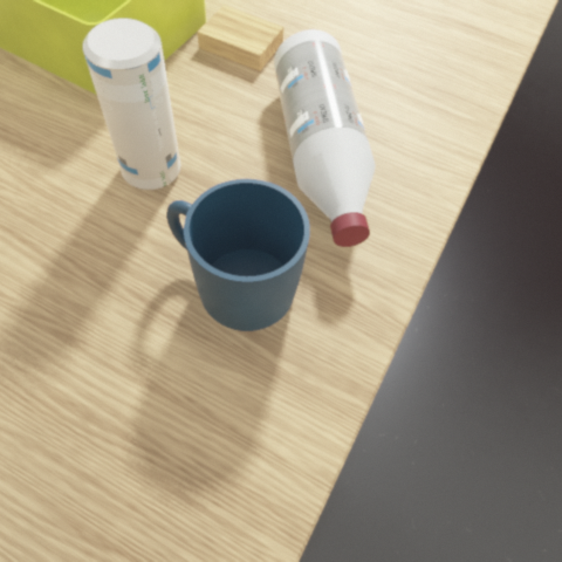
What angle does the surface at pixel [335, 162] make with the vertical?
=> about 61°
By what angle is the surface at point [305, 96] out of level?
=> about 34°
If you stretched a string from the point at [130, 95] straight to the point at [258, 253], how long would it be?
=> about 15.4 cm
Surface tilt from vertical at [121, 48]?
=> about 90°
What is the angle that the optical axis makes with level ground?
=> about 60°
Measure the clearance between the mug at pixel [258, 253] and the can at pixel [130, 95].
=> about 6.4 cm
